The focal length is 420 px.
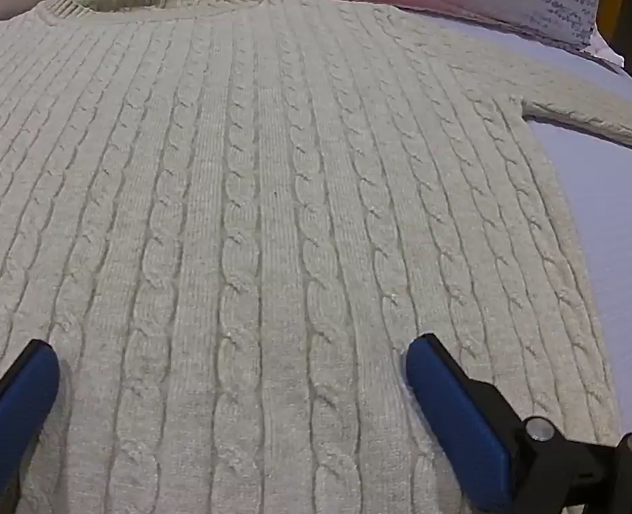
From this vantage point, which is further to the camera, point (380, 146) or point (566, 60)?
point (566, 60)

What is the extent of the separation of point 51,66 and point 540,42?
50.7 cm

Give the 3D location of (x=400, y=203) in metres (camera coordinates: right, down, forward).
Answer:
(0.035, -0.021, 0.167)

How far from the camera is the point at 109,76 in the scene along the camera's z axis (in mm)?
210

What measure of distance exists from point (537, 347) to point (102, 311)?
147mm

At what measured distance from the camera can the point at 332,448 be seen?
0.340 feet

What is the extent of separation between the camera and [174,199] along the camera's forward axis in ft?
0.49

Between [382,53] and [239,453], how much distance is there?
0.27 m

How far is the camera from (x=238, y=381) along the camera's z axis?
11.1 cm

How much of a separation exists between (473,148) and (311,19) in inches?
7.34

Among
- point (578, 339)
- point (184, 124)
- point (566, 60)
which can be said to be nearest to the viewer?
point (578, 339)

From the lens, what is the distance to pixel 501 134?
8.32 inches

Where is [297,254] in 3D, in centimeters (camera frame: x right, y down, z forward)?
(-0.6, -0.1, 14.3)

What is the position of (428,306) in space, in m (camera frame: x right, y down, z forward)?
(0.038, 0.017, 0.137)

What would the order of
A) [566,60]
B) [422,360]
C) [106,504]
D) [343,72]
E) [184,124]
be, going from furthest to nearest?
[566,60]
[343,72]
[184,124]
[422,360]
[106,504]

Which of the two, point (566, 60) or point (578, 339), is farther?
point (566, 60)

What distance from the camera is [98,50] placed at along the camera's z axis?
9.17 inches

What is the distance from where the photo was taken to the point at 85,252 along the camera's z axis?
129 mm

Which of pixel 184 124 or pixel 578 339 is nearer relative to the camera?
pixel 578 339

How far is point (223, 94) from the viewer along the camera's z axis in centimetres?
20.6

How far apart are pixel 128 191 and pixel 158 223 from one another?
2.3 cm

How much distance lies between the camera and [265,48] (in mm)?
251

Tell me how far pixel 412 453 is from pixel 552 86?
0.33 metres
